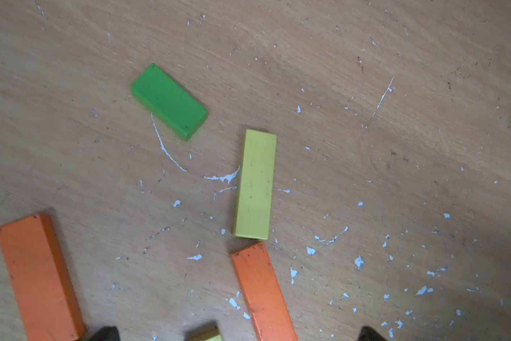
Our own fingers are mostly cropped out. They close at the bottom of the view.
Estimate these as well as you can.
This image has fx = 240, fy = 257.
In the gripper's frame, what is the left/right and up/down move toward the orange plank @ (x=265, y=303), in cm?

Right 2.7 cm, then down 6.8 cm.

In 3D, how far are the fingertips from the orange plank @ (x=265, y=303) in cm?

10.7 cm.

